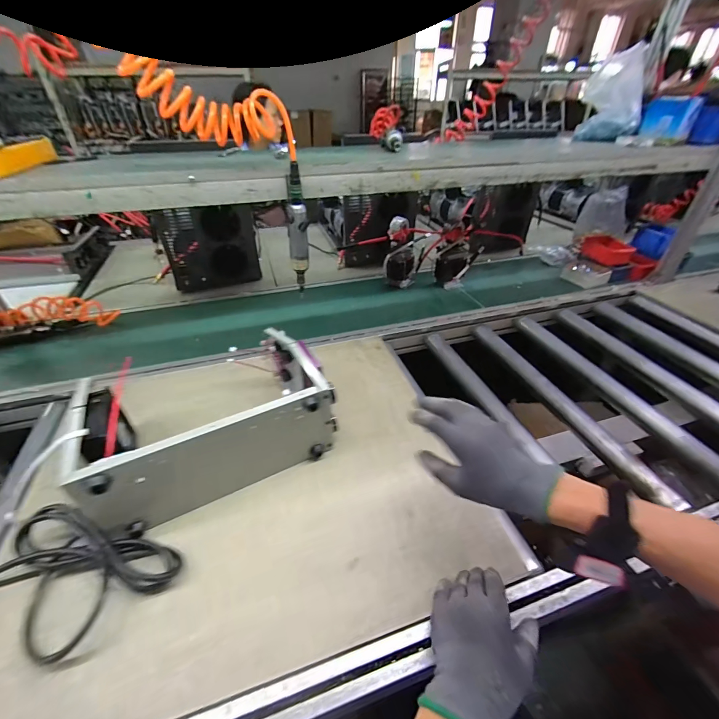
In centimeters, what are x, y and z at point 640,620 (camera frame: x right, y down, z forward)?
(67.7, 62.8, 82.4)

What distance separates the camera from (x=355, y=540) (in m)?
0.497

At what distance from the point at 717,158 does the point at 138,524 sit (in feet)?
5.239

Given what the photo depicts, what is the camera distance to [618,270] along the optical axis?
117.2cm

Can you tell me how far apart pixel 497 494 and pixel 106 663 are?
0.486m

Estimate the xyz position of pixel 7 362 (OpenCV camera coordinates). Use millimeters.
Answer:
(-921, 7, 894)

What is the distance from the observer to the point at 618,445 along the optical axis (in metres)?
0.653

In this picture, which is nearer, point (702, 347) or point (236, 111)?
point (236, 111)

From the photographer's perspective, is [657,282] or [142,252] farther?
[142,252]

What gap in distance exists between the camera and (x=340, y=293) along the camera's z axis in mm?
1161

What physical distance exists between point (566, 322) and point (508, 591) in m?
0.896

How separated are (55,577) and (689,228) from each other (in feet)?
5.618

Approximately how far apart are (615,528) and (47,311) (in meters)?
1.278

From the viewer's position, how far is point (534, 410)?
1.288m

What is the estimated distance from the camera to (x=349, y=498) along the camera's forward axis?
0.541 m

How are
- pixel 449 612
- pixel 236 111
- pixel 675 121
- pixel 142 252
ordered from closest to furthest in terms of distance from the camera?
pixel 449 612 → pixel 236 111 → pixel 675 121 → pixel 142 252

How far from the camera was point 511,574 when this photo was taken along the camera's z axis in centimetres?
48.8

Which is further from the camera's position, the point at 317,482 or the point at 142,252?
the point at 142,252

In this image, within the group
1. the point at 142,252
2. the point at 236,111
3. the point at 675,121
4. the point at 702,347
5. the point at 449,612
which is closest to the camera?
the point at 449,612

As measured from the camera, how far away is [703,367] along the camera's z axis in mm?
961

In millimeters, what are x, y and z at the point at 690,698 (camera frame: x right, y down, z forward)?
(748, 768, 774)

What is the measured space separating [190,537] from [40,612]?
0.592 feet

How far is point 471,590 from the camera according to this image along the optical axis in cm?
40.8
